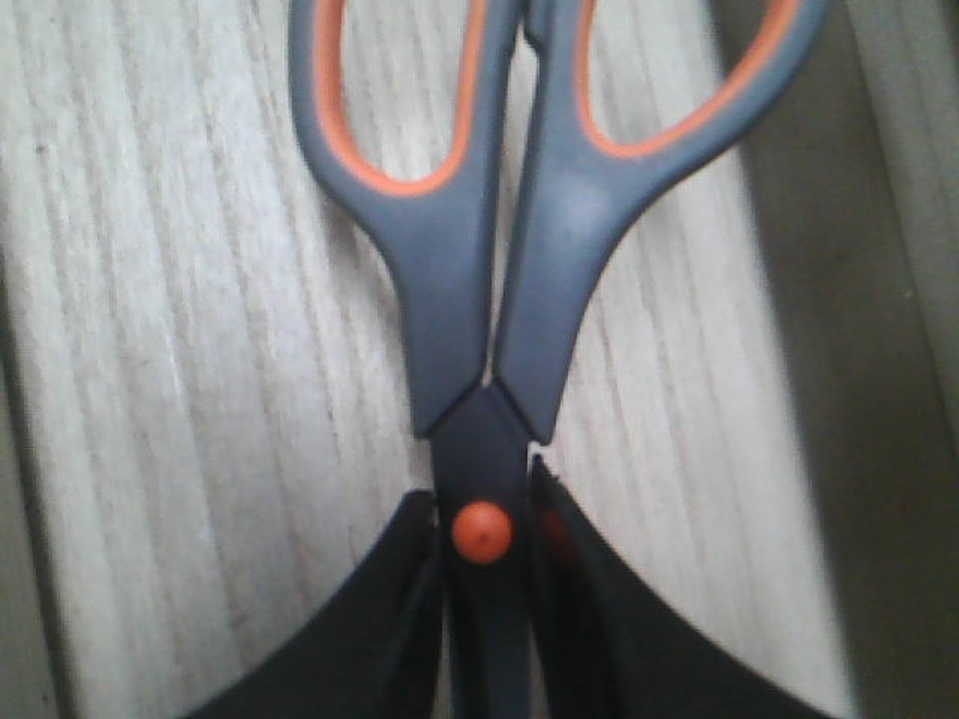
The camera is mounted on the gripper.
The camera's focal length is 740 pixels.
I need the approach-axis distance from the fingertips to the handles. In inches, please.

approx. 0.2 in

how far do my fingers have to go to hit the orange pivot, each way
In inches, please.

left 0.1 in, up 0.3 in, back 0.3 in

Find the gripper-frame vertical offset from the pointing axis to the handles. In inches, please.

up 1.8 in

